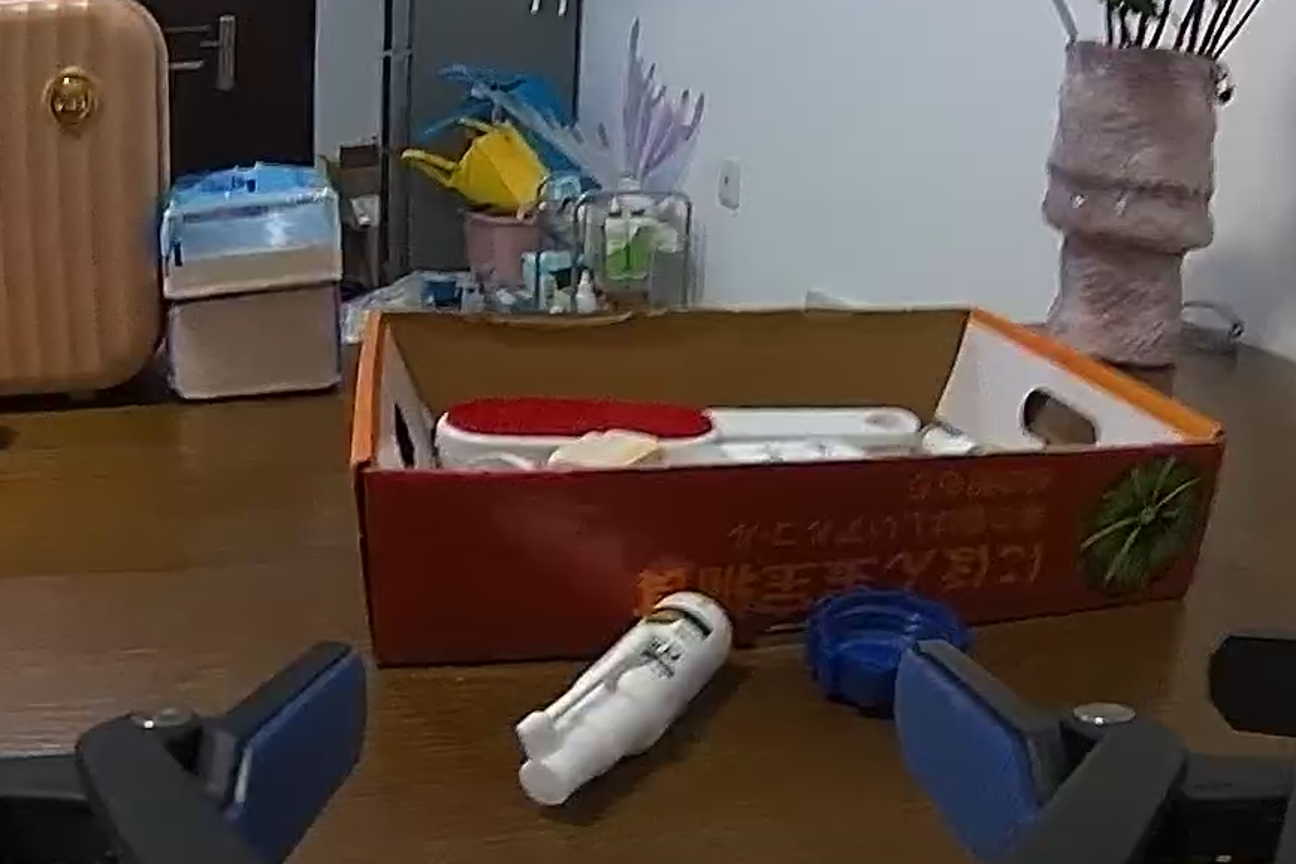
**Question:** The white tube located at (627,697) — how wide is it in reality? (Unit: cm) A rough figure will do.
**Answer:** It measures about 3 centimetres.

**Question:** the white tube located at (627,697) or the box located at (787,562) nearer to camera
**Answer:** The white tube.

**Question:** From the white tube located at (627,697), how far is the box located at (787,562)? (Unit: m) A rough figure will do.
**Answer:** Roughly 0.09 metres.

